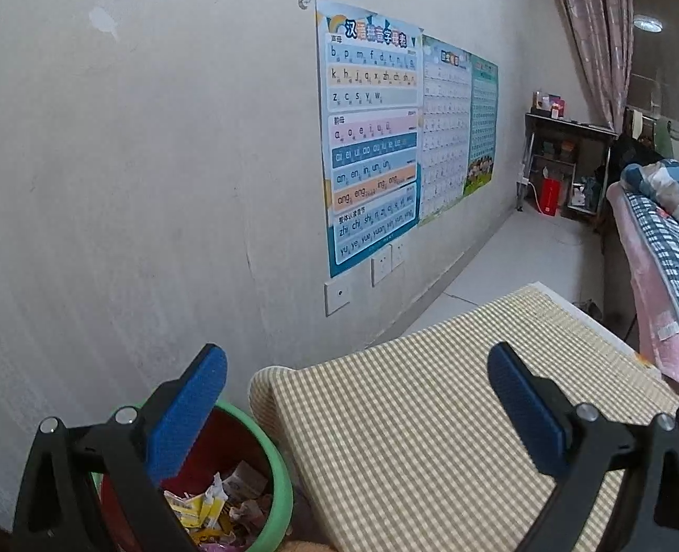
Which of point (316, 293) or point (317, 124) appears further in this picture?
point (316, 293)

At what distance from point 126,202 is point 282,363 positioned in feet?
1.586

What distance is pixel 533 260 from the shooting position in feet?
4.972

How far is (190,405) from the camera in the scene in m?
0.086

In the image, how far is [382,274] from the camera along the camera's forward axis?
0.901 m

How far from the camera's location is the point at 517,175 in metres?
1.953

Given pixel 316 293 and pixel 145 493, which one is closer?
pixel 145 493

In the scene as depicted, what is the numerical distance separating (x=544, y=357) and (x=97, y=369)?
2.258 feet

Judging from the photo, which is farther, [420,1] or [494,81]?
[494,81]

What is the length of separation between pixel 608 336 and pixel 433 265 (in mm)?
795

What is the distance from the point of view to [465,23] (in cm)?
81.9

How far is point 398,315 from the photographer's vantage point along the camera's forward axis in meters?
1.079

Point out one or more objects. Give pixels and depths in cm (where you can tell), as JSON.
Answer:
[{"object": "red bin", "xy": [256, 450]}, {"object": "trash", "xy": [214, 504], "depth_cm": 35.2}, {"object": "checked tabletop", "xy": [444, 429], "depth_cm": 34.0}]

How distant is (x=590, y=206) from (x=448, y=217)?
5.208ft

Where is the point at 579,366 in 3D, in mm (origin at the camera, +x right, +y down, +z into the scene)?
(362, 146, 378)

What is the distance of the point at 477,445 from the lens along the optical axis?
31.3cm

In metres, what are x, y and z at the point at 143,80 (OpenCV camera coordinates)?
(-0.260, -0.245, 0.302)

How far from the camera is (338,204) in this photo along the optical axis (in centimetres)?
67.5
